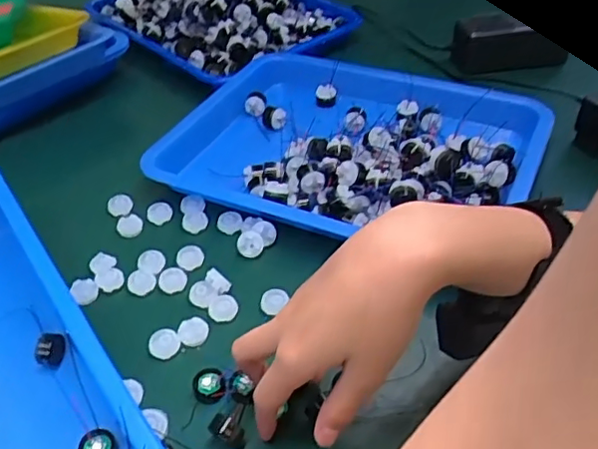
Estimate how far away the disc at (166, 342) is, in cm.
42.8
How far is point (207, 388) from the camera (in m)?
0.40
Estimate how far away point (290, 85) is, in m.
0.56
